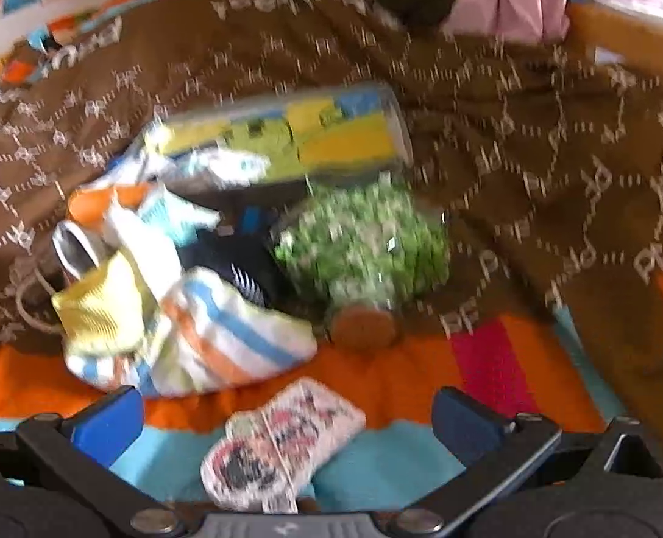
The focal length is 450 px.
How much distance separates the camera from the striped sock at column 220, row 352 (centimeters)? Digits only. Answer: 28.5
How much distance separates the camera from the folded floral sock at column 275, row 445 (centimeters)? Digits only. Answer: 23.7
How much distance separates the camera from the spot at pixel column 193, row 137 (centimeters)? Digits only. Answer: 62.0
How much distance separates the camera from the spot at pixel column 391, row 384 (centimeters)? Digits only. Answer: 28.2
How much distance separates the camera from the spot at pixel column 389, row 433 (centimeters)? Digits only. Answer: 25.0
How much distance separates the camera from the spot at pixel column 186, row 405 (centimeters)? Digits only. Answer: 28.3
